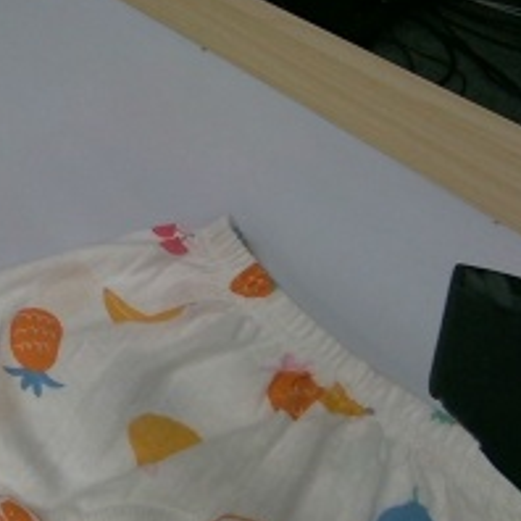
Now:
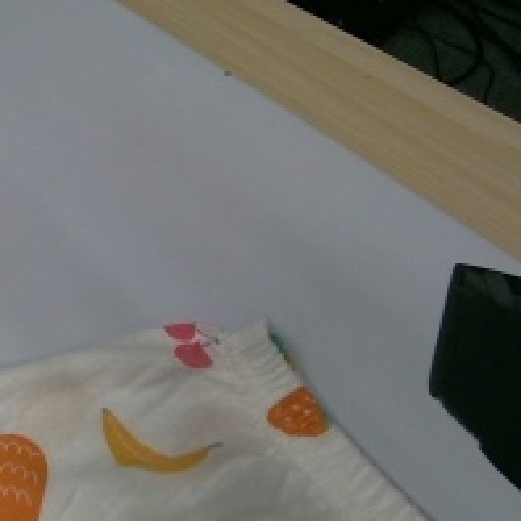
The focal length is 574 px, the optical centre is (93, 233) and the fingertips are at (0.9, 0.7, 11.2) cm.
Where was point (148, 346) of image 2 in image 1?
[140, 241]
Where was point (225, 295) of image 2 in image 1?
[200, 207]
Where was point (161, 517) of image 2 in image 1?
[149, 353]
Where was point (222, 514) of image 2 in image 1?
[195, 349]
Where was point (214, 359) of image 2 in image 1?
[190, 248]
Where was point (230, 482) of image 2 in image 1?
[201, 329]
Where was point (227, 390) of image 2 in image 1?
[200, 271]
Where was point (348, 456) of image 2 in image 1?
[289, 308]
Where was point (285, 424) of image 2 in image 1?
[243, 290]
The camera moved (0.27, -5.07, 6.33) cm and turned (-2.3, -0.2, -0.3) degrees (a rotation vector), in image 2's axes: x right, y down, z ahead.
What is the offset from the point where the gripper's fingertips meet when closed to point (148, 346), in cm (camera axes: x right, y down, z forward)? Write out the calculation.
Same point in image 1: (140, 241)
Lens distortion: small
With the camera's turn undone = (140, 241) rotated by (2.3, 0.2, 0.3) degrees = (142, 218)
Parallax in y = 218 - 346 = -128 px
Pixels from centre = 218 - 233 = -15 px
Depth = (focal length * move down - pixels from centre * move ahead) / parallax = (574 * (-5.07) - (-15) * 6.33) / (-128) = (-2910.18 - (-94.95)) / (-128) = -2815.23 / (-128) = 22.0 cm
Right of the camera = (x - centre x) * depth / focal length = (148 - 93) * 22.0 / 574 = 2.1 cm
Down from the camera = (y - centre y) * depth / focal length = (346 - 233) * 22.0 / 574 = 4.3 cm
Offset = (right, down, depth) - fingertips = (2.1, 4.3, 22.0) - (0.9, 0.7, 11.2) = (1.2, 3.6, 10.8) cm
Is that point where the fingertips would close? no
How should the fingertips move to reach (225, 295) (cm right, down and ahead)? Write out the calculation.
Same point in image 1: (200, 207)
Lens distortion: small
With the camera's turn undone = (200, 207) rotated by (2.3, 0.2, 0.3) degrees = (203, 184)
Parallax in y = 184 - 295 = -111 px
Pixels from centre = 184 - 233 = -49 px
Depth = (focal length * move down - pixels from centre * move ahead) / parallax = (574 * (-5.07) - (-49) * 6.33) / (-111) = (-2910.18 - (-310.17)) / (-111) = -2600.01 / (-111) = 23.4 cm
Right of the camera = (x - centre x) * depth / focal length = (225 - 93) * 23.4 / 574 = 5.4 cm
Down from the camera = (y - centre y) * depth / focal length = (295 - 233) * 23.4 / 574 = 2.5 cm
Offset = (right, down, depth) - fingertips = (5.4, 2.5, 23.4) - (0.9, 0.7, 11.2) = (4.5, 1.8, 12.2) cm
Is that point where the fingertips would close? no
